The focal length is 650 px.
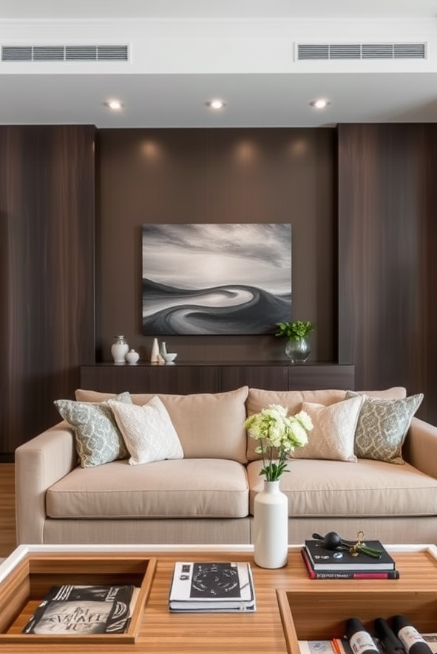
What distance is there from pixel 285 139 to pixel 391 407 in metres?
2.99

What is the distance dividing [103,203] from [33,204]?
1.91ft

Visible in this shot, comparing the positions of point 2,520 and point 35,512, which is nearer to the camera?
point 35,512

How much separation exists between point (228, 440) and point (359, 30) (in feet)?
9.24

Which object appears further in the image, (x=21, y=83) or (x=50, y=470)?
(x=21, y=83)

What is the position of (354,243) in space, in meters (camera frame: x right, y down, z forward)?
(1.14, -0.70, 5.46)

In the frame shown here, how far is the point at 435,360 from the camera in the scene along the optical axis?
5.47 m

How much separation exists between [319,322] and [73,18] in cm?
296

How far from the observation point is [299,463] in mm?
3258

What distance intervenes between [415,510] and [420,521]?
7 cm

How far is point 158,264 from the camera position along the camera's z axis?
5554mm

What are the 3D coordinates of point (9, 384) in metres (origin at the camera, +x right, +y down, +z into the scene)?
(-1.77, 0.50, 5.49)

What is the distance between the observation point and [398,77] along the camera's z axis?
14.5ft

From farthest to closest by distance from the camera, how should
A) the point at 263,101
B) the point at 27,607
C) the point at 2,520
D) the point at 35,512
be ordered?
1. the point at 263,101
2. the point at 2,520
3. the point at 35,512
4. the point at 27,607

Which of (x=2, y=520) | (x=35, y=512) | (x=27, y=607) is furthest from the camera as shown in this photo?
(x=2, y=520)

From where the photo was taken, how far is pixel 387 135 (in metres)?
5.50

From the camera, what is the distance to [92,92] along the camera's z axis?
4706 mm

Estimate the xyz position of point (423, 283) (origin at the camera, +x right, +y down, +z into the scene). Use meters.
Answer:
(1.72, -0.36, 5.47)

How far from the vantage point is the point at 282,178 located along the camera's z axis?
5599mm

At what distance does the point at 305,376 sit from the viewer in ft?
16.7

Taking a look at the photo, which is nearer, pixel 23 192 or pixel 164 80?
pixel 164 80

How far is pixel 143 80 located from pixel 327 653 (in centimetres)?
385

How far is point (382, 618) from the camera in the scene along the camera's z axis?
69.0 inches
